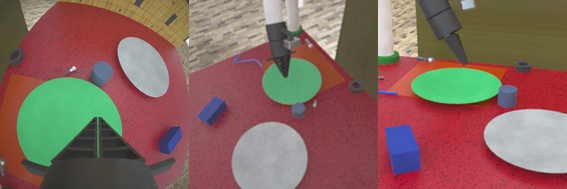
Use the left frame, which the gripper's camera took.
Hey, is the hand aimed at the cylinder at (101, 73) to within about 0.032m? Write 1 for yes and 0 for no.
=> 0
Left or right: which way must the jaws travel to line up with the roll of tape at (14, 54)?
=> For the roll of tape at (14, 54), it's left.
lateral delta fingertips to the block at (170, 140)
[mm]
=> That's 226mm to the right.
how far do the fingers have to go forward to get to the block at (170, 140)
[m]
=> Looks like 0.050m.
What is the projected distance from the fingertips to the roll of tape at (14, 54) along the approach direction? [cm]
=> About 10.3cm, forward only.
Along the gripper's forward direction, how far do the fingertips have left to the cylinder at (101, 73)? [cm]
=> 9.4cm from the fingertips.
